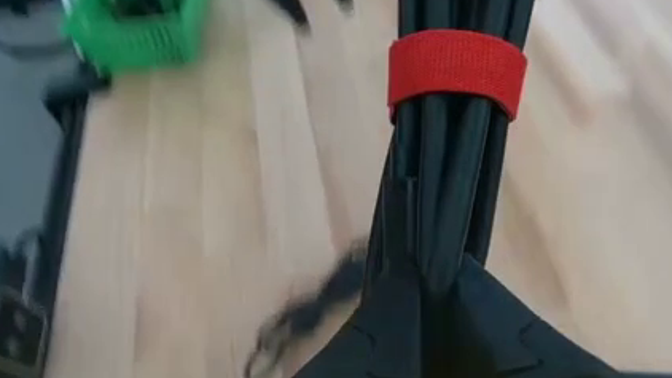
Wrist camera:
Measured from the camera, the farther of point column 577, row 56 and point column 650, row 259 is point column 577, row 56.
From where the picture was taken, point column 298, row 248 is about 14.5 inches away.
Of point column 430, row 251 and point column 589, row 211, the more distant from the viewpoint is point column 589, row 211.
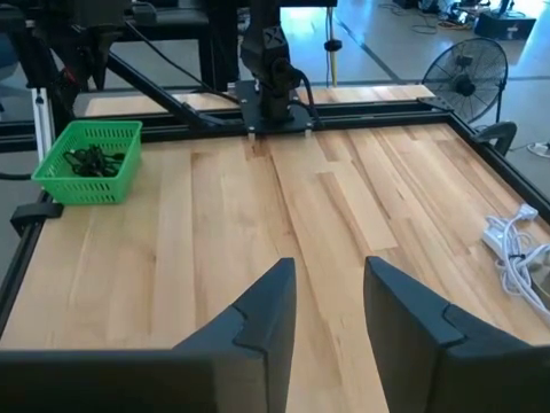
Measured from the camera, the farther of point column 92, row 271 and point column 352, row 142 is point column 352, row 142.
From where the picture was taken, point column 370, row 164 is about 25.4 inches away.
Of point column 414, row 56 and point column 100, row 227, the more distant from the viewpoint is point column 414, row 56.
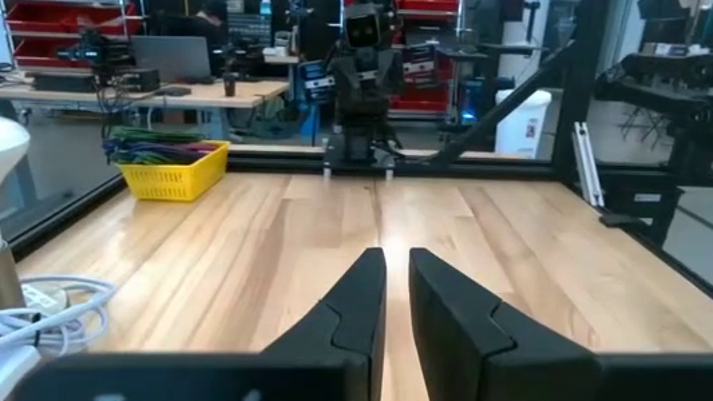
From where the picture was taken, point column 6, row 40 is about 169.7 inches away.
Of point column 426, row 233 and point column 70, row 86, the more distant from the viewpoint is point column 70, row 86.
